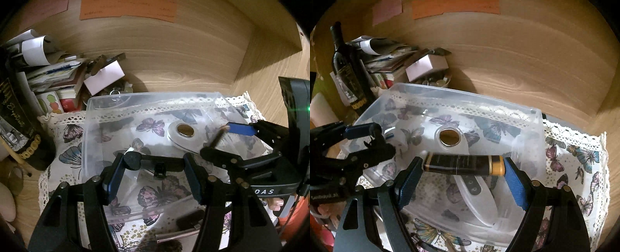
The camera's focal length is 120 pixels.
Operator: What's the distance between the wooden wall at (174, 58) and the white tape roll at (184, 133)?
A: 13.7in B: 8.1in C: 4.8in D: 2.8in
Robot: B
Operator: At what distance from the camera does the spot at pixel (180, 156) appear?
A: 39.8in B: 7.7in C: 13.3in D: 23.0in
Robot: B
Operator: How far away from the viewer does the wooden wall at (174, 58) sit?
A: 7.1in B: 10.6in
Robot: B
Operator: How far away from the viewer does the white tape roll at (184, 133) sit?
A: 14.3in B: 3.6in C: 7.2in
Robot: C
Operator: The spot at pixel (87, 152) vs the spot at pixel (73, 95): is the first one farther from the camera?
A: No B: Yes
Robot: A
